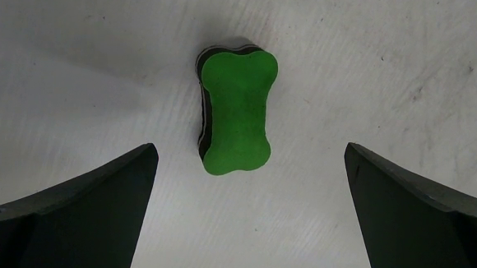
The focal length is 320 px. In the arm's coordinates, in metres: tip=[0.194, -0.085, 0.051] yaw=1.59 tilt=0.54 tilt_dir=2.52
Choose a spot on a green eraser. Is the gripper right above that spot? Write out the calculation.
Green eraser: pixel (238, 111)
Where the gripper would land: (234, 124)
Error right in the picture ≈ 0.002 m
Error up in the picture ≈ 0.007 m
Picture right, in the arm's axes = (cos(yaw), sin(yaw)) = (cos(1.59), sin(1.59)) = (-0.019, 1.000)
Picture up, in the arm's axes = (-sin(yaw), cos(yaw)) = (-1.000, -0.019)
Move = error right × picture right + error up × picture up = 0.002 × (-0.019, 1.000) + 0.007 × (-1.000, -0.019) = (-0.007, 0.002) m
New position = tip + move = (0.194, -0.085) + (-0.007, 0.002) = (0.187, -0.083) m
Distance to move = √((-0.007)² + 0.002²) = 0.007 m
Lined up (within 0.02 m)? 0.007 < 0.02, so yes
